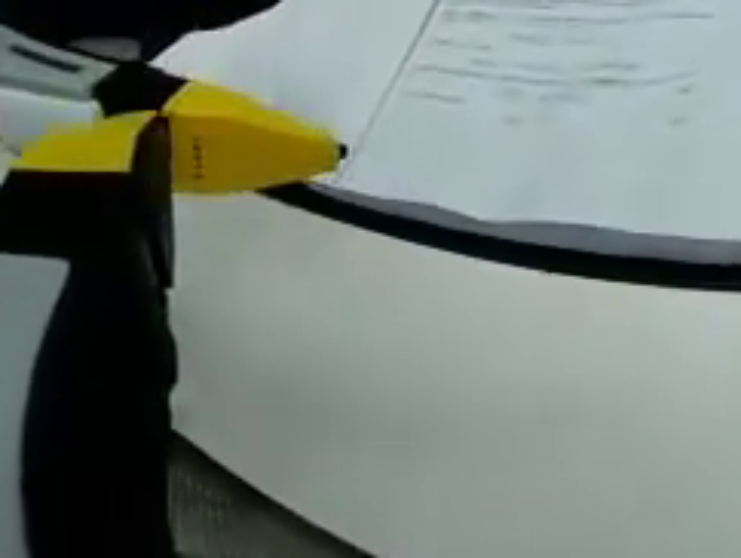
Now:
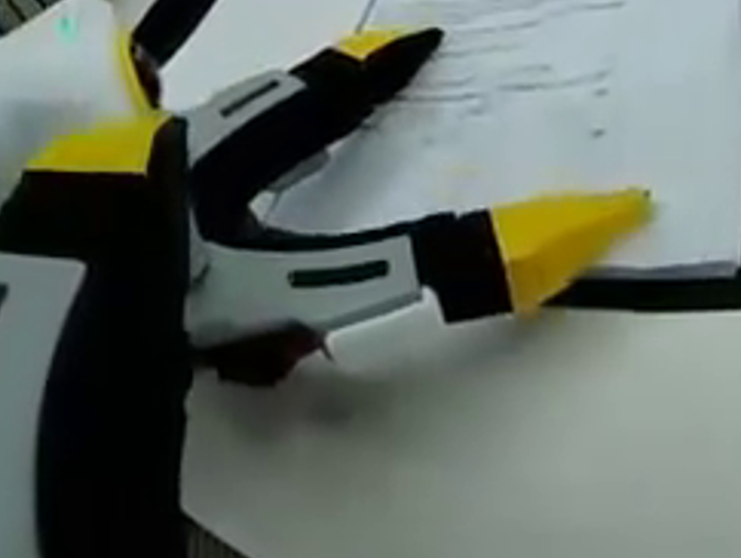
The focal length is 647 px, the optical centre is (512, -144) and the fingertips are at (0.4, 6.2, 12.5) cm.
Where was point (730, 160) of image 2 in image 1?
out of view
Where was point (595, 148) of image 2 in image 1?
[676, 140]
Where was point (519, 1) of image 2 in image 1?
out of view
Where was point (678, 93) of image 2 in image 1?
out of view
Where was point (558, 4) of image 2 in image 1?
[645, 9]
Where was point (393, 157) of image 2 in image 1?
[476, 131]
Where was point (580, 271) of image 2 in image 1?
[653, 251]
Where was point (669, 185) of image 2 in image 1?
out of view
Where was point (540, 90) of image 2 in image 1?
[625, 85]
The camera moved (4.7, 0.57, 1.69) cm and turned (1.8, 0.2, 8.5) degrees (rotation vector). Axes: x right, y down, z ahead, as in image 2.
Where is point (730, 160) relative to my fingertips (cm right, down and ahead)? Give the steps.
Same point in image 1: out of view, so can't triangulate
Estimated depth ≈ 16.6 cm
Right of the camera ≈ 6.4 cm
Down from the camera ≈ 8.9 cm
Offset = (right, down, depth) - fingertips = (6.4, 8.9, 16.6) - (0.4, 6.2, 12.5) = (6.0, 2.7, 4.1) cm
Between the fingers? no
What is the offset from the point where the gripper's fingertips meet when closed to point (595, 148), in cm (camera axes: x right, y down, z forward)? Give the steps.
Same point in image 1: (676, 140)
Lens distortion: too large to triangulate
Estimated depth ≈ 19.1 cm
Right of the camera ≈ 2.7 cm
Down from the camera ≈ 9.3 cm
Offset = (right, down, depth) - fingertips = (2.7, 9.3, 19.1) - (0.4, 6.2, 12.5) = (2.3, 3.1, 6.6) cm
Between the fingers? no
